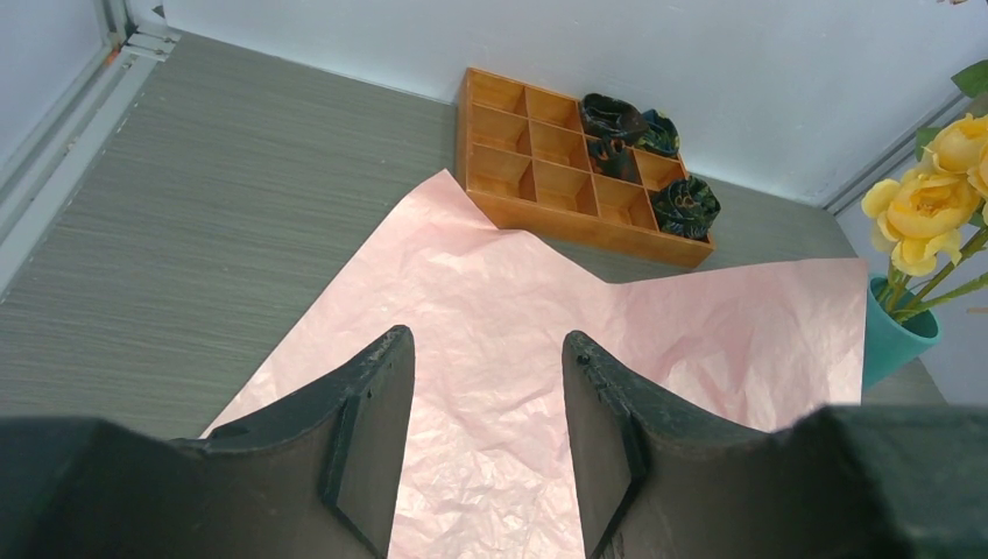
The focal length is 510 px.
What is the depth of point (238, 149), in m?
0.549
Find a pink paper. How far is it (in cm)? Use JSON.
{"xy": [742, 337], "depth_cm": 45.9}
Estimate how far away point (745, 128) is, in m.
0.815
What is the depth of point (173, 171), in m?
0.503
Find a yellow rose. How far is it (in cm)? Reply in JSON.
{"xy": [921, 206], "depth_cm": 30.9}
